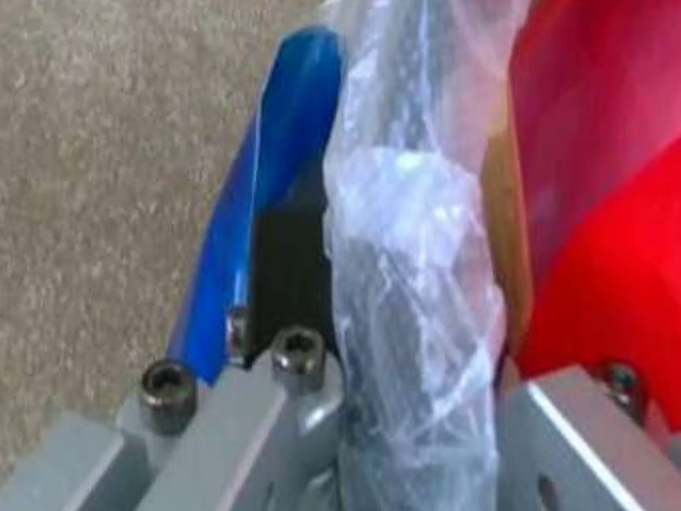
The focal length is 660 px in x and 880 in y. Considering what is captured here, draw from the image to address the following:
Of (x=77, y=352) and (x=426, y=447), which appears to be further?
(x=77, y=352)

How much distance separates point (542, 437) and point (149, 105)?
32.5 centimetres

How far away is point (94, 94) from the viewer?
36.2 cm

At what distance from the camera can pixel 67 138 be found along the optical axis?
1.155ft

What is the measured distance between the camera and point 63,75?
14.08 inches

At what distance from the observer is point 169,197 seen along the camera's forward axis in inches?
14.37

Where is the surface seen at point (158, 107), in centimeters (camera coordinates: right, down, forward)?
(-10.7, -6.5, 37.2)

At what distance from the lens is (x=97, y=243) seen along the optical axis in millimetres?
348

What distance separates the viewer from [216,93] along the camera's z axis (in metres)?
0.39

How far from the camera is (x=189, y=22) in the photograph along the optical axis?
1.276 feet

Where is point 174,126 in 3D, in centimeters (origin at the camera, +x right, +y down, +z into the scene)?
(-9.8, -5.7, 37.4)

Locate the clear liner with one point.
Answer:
(410, 248)

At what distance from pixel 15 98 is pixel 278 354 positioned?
12.38 inches

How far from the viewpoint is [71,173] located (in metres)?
0.35

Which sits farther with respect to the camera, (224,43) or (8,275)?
(224,43)

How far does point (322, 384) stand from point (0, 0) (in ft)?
1.13

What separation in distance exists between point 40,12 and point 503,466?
13.87 inches
